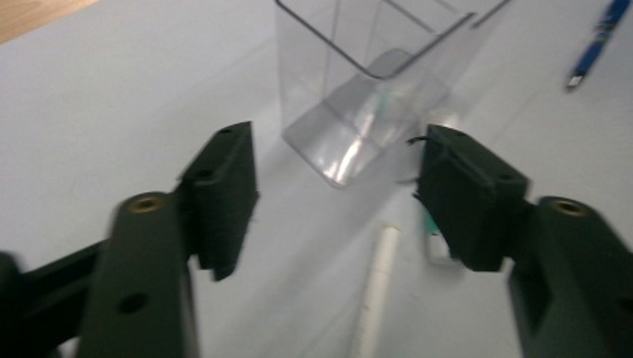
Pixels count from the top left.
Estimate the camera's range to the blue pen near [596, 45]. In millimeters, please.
Approximately 264 millimeters.
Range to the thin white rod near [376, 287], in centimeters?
Approximately 17.0 centimeters.
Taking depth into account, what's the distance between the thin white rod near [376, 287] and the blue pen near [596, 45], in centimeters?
Approximately 27.6 centimeters.
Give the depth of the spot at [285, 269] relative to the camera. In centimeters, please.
Approximately 18.1 centimeters.
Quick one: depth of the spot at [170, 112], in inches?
Approximately 8.7 inches.
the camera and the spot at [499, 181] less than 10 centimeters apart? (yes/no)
Yes.
